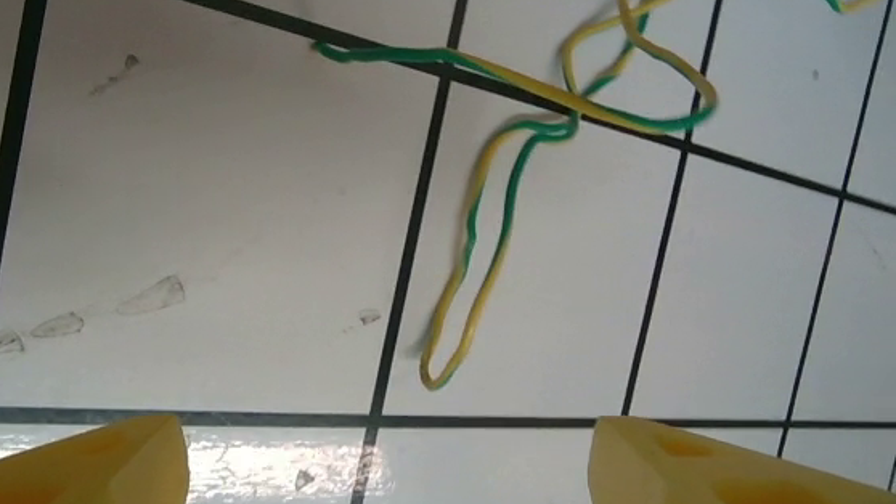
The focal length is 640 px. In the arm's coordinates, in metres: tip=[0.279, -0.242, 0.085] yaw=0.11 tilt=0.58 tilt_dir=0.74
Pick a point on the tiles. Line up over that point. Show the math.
Tiles: pixel (190, 146)
Going straight down, the gripper lands at: (248, 315)
Gap right in the picture: about -0.013 m
Gap up in the picture: about 0.042 m
Picture right, in the arm's axes = (cos(yaw), sin(yaw)) = (cos(0.11), sin(0.11)) = (0.994, 0.110)
Picture up, in the arm's axes = (-sin(yaw), cos(yaw)) = (-0.110, 0.994)
Move = gap right * picture right + gap up * picture up = -0.013 * (0.994, 0.110) + 0.042 * (-0.110, 0.994) = (-0.018, 0.040) m
Goal = tip + move = (0.279, -0.242) + (-0.018, 0.040) = (0.261, -0.202) m
Distance to move = sqrt((-0.018)^2 + 0.040^2) = 0.044 m
Lined up to begin with (within 0.02 m)? 0.044 >= 0.02, so no
